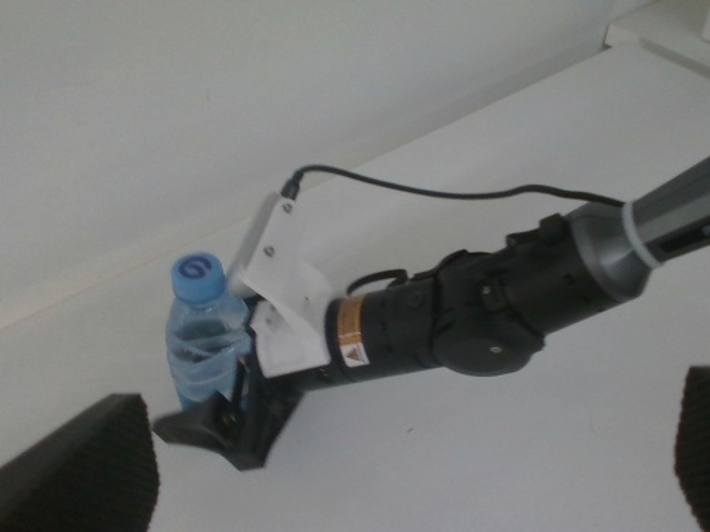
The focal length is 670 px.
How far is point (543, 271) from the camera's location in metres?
0.332

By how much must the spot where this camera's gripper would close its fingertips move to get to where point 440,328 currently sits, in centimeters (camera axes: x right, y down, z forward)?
(3.7, 0.6, 25.5)

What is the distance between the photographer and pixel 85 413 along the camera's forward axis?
107mm

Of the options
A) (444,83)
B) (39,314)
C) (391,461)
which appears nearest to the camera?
(391,461)

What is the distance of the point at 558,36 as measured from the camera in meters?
0.877

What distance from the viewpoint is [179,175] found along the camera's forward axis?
2.242 ft

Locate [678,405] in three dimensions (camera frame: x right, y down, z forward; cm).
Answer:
(25.8, 11.2, 52.2)

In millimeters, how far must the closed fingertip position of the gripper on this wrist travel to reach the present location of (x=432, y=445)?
410

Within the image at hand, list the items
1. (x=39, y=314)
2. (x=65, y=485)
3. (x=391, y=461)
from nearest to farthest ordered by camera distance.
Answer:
1. (x=65, y=485)
2. (x=391, y=461)
3. (x=39, y=314)

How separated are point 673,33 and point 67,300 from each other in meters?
0.808

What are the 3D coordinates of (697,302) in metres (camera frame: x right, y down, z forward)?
(0.311, 0.033, 0.593)

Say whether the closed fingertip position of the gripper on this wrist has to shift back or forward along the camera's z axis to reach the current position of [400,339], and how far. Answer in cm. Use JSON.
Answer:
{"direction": "forward", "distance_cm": 27.4}

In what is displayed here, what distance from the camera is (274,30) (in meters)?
0.647

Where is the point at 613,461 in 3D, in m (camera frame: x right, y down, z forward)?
(0.193, 0.147, 0.492)

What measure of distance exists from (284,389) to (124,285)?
10.39 inches

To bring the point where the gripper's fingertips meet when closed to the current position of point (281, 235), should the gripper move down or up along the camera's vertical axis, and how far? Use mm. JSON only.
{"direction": "up", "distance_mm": 48}

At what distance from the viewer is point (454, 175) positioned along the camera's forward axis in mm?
713

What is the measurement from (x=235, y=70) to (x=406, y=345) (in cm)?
37.6

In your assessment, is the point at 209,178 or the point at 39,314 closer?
the point at 39,314

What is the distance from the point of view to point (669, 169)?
688 mm

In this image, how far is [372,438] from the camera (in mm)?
518

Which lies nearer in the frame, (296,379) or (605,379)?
(296,379)

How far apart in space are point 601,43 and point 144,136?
0.660 m

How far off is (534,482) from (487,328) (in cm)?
19.1

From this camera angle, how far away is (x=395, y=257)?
64.1 centimetres

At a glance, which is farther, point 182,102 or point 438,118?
point 438,118

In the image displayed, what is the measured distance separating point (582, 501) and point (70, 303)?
0.467 m
